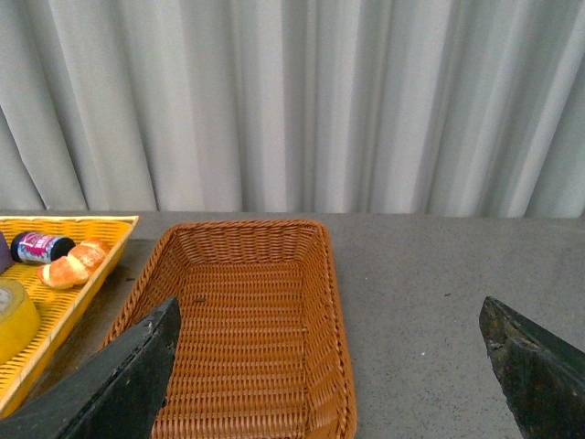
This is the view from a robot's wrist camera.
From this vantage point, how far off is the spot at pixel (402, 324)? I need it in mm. approx. 467 millimeters
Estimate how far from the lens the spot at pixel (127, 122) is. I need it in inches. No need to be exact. approx. 25 inches
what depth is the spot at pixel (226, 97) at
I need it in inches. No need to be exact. approx. 25 inches
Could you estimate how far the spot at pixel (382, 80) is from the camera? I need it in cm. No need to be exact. approx. 64 centimeters
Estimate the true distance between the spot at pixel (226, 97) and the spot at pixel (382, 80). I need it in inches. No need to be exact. approx. 11 inches
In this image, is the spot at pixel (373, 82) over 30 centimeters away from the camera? yes
